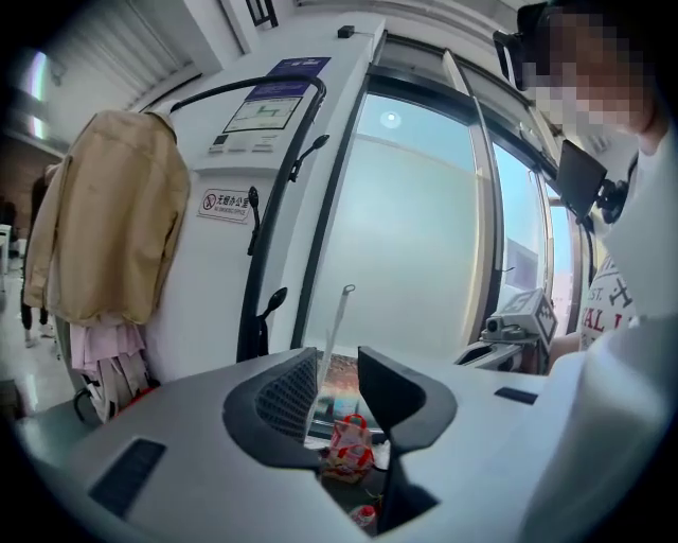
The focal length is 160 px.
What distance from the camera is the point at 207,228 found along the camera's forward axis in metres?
0.48

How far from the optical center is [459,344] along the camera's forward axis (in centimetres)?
74.8

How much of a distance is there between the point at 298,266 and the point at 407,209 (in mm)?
643

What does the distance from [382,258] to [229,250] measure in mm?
660

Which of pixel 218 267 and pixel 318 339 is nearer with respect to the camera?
pixel 218 267

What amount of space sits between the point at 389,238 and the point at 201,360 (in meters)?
0.98

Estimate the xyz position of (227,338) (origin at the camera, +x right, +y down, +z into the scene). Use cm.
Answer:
(-36.9, 22.4, 44.4)

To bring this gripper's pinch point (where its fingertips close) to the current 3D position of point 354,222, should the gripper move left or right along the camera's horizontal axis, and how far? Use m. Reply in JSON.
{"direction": "right", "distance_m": 0.070}

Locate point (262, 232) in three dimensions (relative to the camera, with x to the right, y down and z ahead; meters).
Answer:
(-0.116, -0.058, 0.225)

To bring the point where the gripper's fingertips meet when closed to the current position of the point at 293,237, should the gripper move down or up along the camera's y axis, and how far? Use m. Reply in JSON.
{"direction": "up", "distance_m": 0.153}

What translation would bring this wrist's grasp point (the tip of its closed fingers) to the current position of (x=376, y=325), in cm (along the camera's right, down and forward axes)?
(18.1, 21.8, 66.0)

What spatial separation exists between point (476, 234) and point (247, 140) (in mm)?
1239

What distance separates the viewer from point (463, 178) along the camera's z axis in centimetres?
80.3

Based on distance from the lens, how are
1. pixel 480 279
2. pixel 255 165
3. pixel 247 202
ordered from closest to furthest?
pixel 255 165, pixel 247 202, pixel 480 279

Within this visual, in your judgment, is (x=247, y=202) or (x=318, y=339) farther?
(x=318, y=339)

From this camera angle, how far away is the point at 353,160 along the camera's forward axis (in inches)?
31.83

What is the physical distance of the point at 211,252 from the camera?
47.4cm

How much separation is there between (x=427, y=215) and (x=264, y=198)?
79.9cm

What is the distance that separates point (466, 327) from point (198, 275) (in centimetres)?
129.6

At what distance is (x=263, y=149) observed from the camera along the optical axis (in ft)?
1.43

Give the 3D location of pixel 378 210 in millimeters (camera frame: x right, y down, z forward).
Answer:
(207, -315, 791)

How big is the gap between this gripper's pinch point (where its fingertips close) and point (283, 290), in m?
0.15

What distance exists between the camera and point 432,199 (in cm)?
79.4

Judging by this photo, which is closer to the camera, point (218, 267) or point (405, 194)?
point (218, 267)

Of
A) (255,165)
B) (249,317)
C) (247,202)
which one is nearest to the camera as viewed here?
(249,317)

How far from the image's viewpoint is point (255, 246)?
0.22 meters

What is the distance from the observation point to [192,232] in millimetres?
481
